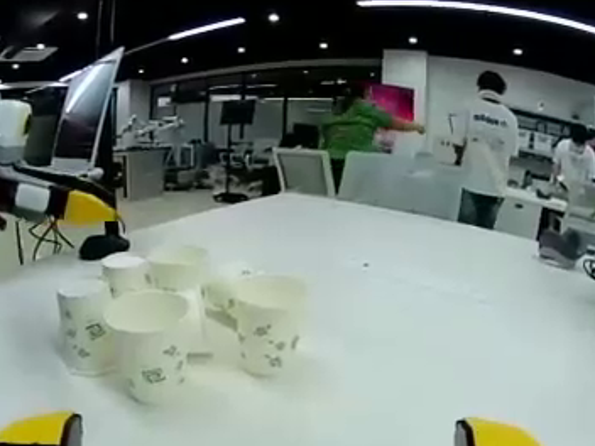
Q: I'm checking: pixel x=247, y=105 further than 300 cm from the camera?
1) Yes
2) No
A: 1
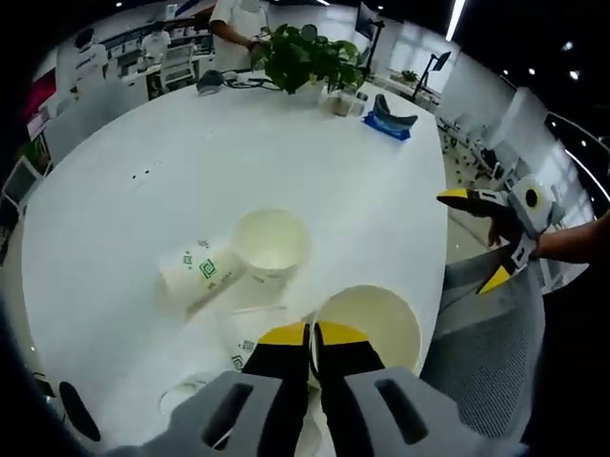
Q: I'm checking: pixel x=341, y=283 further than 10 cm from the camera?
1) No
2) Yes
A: 2
